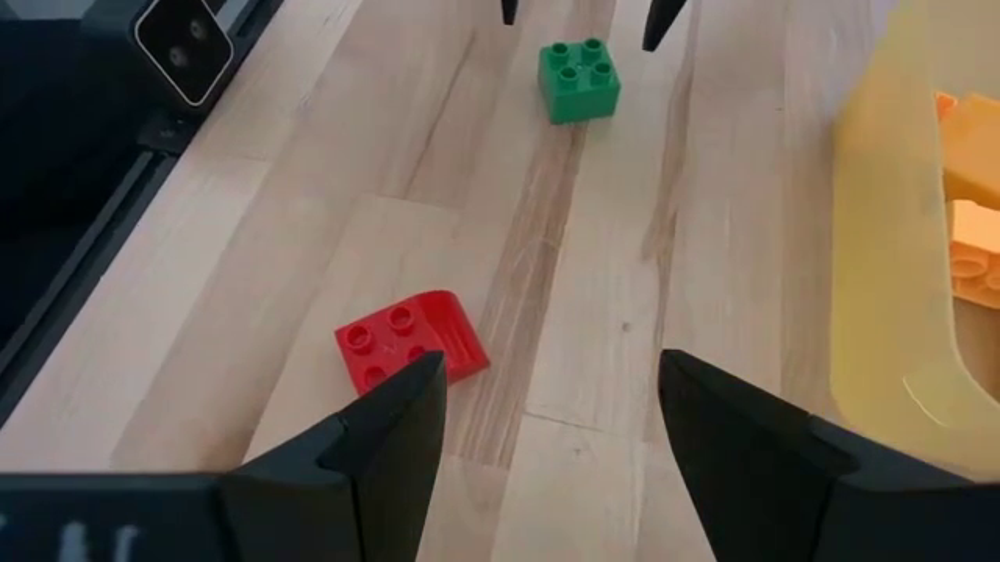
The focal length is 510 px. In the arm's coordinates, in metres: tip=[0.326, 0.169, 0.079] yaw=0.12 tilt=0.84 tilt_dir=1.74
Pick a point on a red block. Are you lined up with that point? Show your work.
Red block: pixel (422, 325)
Going straight down, the gripper lands at: (543, 437)
Error right in the image ≈ -0.042 m
Error up in the image ≈ 0.034 m
Image right, in the arm's axes = (cos(yaw), sin(yaw)) = (cos(0.12), sin(0.12)) = (0.993, 0.120)
Image up, in the arm's axes = (-sin(yaw), cos(yaw)) = (-0.120, 0.993)
Move = error right × image right + error up × image up = -0.042 × (0.993, 0.120) + 0.034 × (-0.120, 0.993) = (-0.046, 0.029) m
Goal = tip + move = (0.326, 0.169) + (-0.046, 0.029) = (0.280, 0.198) m
Length of the move = √((-0.046)² + 0.029²) = 0.054 m
Lined up (within 0.02 m)? 0.054 ≥ 0.02, so no
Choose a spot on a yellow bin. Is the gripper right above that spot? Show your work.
Yellow bin: pixel (914, 403)
Going straight down, the gripper lands at: (543, 437)
Error right in the image ≈ 0.106 m
Error up in the image ≈ 0.002 m
Image right, in the arm's axes = (cos(yaw), sin(yaw)) = (cos(0.12), sin(0.12)) = (0.993, 0.120)
Image up, in the arm's axes = (-sin(yaw), cos(yaw)) = (-0.120, 0.993)
Move = error right × image right + error up × image up = 0.106 × (0.993, 0.120) + 0.002 × (-0.120, 0.993) = (0.105, 0.015) m
Goal = tip + move = (0.326, 0.169) + (0.105, 0.015) = (0.431, 0.184) m
Length of the move = √(0.105² + 0.015²) = 0.106 m
Lined up (within 0.02 m)? 0.106 ≥ 0.02, so no
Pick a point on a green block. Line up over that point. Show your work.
Green block: pixel (578, 77)
Going straight down, the gripper lands at: (543, 437)
Error right in the image ≈ 0.020 m
Error up in the image ≈ 0.154 m
Image right, in the arm's axes = (cos(yaw), sin(yaw)) = (cos(0.12), sin(0.12)) = (0.993, 0.120)
Image up, in the arm's axes = (-sin(yaw), cos(yaw)) = (-0.120, 0.993)
Move = error right × image right + error up × image up = 0.020 × (0.993, 0.120) + 0.154 × (-0.120, 0.993) = (0.001, 0.155) m
Goal = tip + move = (0.326, 0.169) + (0.001, 0.155) = (0.327, 0.324) m
Length of the move = √(0.001² + 0.155²) = 0.155 m
Lined up already (within 0.02 m)? 0.155 ≥ 0.02, so no
